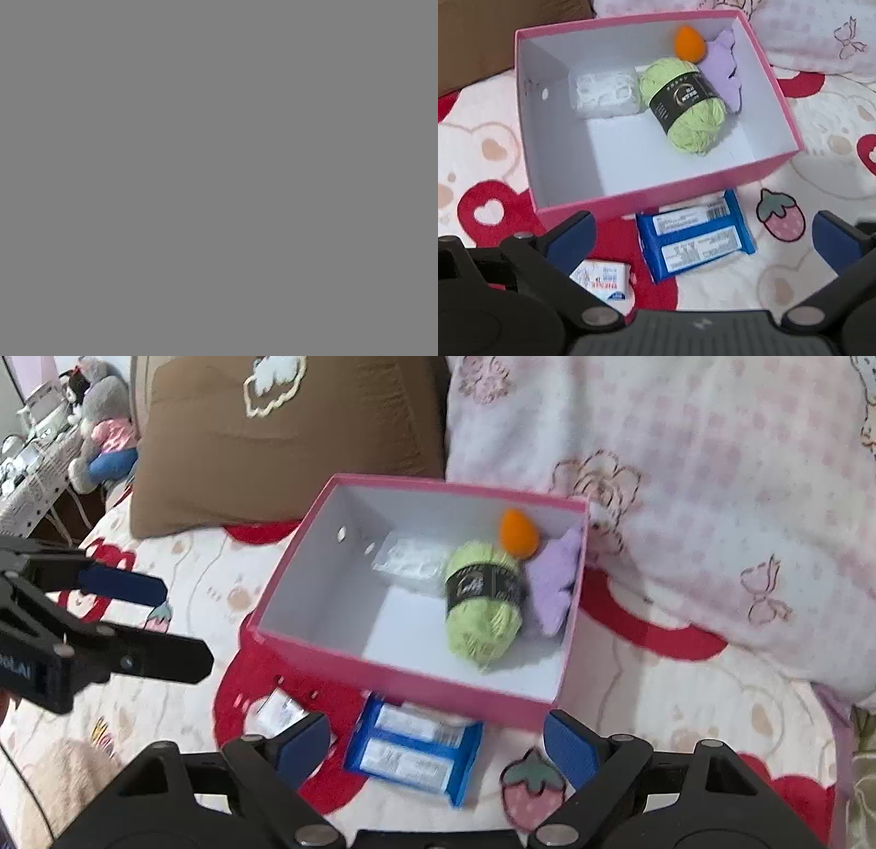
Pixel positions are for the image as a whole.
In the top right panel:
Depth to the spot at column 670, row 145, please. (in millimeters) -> 459 mm
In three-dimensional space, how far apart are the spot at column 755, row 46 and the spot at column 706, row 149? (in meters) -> 0.144 m
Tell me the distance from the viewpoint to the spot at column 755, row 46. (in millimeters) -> 406 mm
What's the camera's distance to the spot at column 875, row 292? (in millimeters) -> 69 mm
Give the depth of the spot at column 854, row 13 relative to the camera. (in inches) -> 17.7 in
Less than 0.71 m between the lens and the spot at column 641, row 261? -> yep
